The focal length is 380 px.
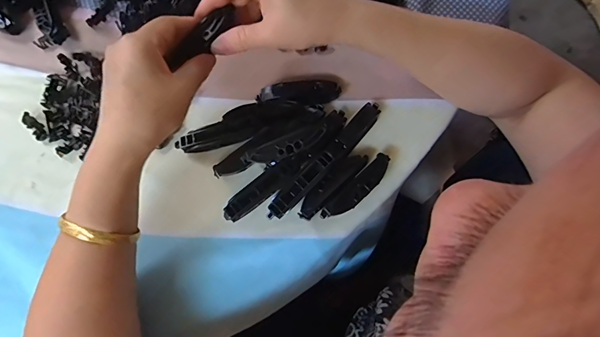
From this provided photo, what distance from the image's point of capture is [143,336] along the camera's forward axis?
0.315 m

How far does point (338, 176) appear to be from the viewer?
1.128ft

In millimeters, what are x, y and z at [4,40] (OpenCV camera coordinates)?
(-318, -138, 408)

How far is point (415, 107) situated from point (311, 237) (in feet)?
0.531

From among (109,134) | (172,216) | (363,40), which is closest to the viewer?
(109,134)

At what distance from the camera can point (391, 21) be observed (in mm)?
312

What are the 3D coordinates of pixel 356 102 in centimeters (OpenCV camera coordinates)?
(5.5, -6.5, 37.5)

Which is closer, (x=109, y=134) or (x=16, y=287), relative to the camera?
(x=109, y=134)

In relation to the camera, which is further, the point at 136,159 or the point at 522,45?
the point at 522,45

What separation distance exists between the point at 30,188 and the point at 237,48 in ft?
0.787

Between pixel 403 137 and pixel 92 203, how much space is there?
270mm

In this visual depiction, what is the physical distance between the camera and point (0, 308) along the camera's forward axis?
331mm

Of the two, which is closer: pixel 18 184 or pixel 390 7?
pixel 390 7

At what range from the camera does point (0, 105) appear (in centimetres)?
38.6

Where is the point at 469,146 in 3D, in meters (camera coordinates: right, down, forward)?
(0.280, -0.036, 0.627)

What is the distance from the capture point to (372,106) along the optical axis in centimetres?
36.3

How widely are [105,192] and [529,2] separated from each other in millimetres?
1537

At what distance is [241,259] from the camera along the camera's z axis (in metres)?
0.337

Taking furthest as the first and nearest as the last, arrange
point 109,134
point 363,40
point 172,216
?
point 172,216 → point 363,40 → point 109,134

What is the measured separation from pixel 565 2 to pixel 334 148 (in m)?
1.441

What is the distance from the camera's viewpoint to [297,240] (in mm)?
338

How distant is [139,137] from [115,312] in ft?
0.431

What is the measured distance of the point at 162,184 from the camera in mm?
355
